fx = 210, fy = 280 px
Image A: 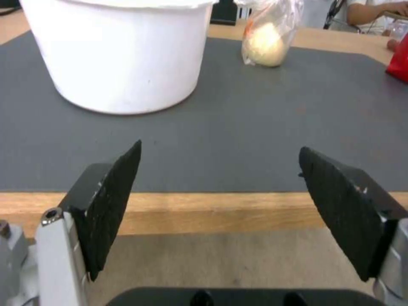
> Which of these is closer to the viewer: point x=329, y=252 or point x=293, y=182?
Point x=293, y=182
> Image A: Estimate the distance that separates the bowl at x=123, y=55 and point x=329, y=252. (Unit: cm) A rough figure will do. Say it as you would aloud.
One hundred twenty-one centimetres
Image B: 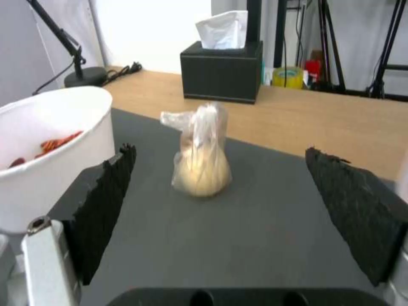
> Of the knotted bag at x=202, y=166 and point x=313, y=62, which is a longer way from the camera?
Point x=313, y=62
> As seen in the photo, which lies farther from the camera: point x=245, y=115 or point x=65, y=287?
Point x=245, y=115
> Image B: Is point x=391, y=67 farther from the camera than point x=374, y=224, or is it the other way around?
Point x=391, y=67
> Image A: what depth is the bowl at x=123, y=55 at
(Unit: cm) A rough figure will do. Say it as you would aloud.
Eighteen centimetres
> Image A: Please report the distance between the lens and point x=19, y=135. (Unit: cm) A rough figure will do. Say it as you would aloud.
Nineteen centimetres
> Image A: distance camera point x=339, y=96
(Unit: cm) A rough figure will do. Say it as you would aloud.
Thirty-three centimetres
